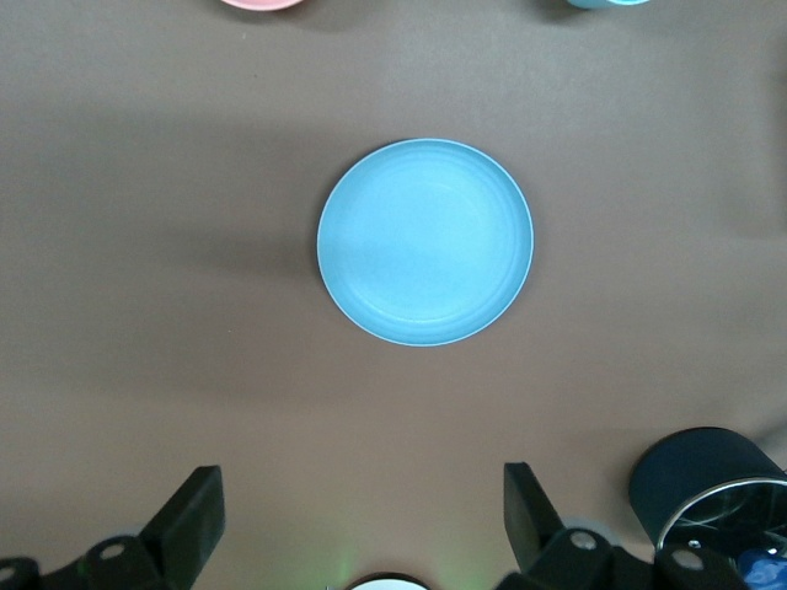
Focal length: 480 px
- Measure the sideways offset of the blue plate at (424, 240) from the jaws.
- right 0.041m
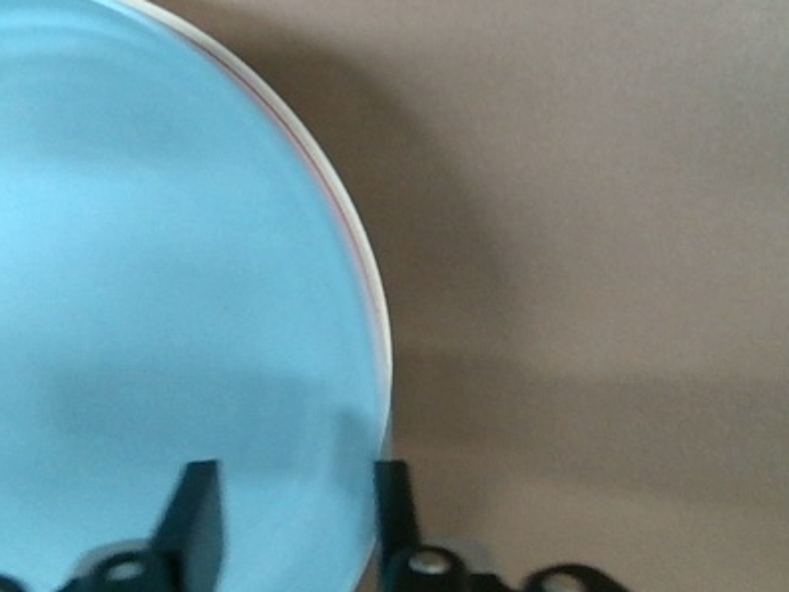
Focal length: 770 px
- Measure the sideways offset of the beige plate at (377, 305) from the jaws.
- right 0.019m
